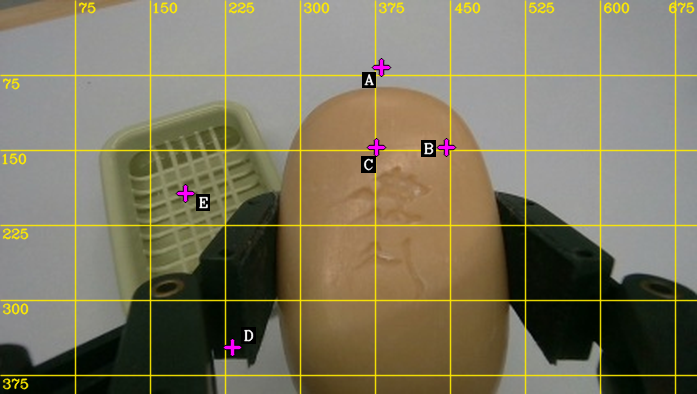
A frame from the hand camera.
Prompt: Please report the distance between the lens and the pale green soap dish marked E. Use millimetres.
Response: ~200 mm

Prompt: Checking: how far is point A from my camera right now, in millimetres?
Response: ~278 mm

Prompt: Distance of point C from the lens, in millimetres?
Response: ~83 mm

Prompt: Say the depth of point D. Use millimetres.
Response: ~70 mm

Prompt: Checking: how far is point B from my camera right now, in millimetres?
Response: ~85 mm

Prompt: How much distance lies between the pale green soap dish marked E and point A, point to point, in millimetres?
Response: ~172 mm

